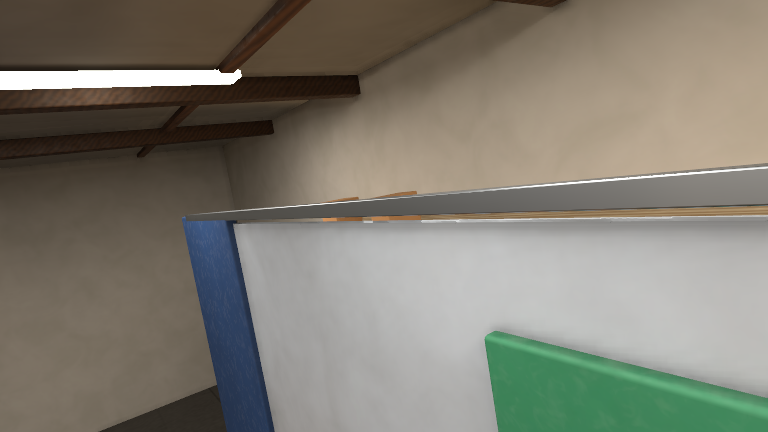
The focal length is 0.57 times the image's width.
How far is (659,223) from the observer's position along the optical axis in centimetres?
55.2

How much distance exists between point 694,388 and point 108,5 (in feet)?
5.950

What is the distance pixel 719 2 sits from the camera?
4.618 ft

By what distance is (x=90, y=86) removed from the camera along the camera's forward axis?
2111 mm

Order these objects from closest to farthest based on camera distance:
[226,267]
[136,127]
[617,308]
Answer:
[617,308] < [226,267] < [136,127]

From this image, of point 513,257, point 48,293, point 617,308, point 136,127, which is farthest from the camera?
point 48,293

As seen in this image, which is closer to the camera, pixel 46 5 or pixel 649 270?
pixel 649 270

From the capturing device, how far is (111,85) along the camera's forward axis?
2152 millimetres

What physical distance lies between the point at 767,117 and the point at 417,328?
1.276 m

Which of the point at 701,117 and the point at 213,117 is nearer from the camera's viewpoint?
the point at 701,117

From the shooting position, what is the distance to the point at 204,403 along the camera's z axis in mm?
5268

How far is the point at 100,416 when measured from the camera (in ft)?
16.484

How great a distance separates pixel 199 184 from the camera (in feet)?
18.587

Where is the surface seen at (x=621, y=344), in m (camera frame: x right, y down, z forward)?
(0.329, 0.178, 0.623)

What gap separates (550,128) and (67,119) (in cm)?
298.7

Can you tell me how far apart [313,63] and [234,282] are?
52.39 inches

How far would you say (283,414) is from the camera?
1.946m

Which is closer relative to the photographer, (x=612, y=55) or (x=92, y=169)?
(x=612, y=55)

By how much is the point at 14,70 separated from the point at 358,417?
201.1 centimetres

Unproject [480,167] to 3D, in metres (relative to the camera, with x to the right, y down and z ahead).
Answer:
(0.502, -0.252, 2.334)

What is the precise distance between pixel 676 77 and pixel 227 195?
5.291 m

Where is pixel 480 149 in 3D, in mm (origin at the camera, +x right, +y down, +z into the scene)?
(497, -342, 2311)

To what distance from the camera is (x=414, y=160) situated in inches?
108.43
